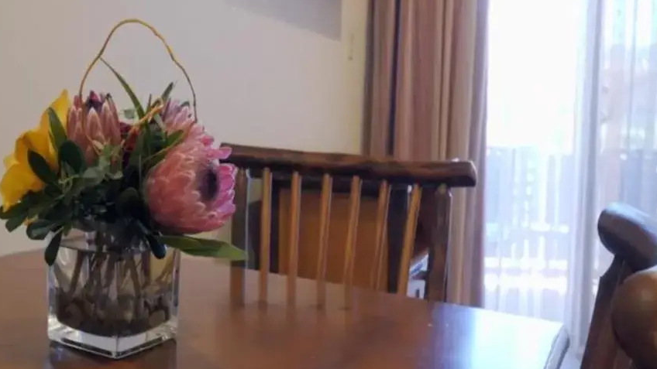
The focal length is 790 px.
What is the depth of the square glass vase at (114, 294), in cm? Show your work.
Edges: (47, 294), (179, 294)
Physical span ≈ 12.6 cm
Apparent span = 179 − 47 = 132 px
Depth = focal length × physical span ÷ apparent span = 790 × 12.6 ÷ 132 = 75.4 cm
